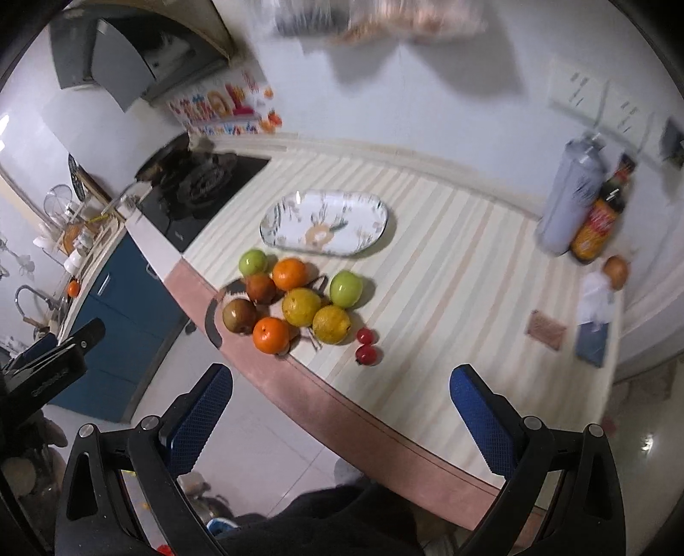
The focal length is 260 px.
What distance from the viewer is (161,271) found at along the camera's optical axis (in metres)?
0.638

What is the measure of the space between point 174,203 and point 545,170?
43.27 inches

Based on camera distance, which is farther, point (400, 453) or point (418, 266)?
point (418, 266)

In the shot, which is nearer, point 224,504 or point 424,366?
point 424,366

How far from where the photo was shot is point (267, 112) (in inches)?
25.69

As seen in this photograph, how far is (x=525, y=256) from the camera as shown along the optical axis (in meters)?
0.394

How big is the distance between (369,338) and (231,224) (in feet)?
1.548

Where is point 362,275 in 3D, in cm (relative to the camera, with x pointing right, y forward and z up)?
(3.9, 46.2, 2.7)

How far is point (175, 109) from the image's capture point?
2.881 feet

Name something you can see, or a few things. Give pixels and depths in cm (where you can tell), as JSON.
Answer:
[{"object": "bottle", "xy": [599, 227]}, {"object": "plate", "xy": [325, 223], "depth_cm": 53.4}, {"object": "bench", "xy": [449, 274], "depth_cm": 42.0}]

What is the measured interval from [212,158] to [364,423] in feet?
2.986

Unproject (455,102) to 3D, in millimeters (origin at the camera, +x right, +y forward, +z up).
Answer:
(204, 347, 335)

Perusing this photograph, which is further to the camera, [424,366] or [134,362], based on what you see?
[134,362]

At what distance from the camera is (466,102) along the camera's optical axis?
13.10 inches

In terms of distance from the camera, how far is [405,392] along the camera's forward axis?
0.353 meters

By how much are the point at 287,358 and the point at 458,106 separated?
536 mm

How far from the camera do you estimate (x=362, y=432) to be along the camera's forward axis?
34.0 centimetres

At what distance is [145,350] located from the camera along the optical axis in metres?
1.300
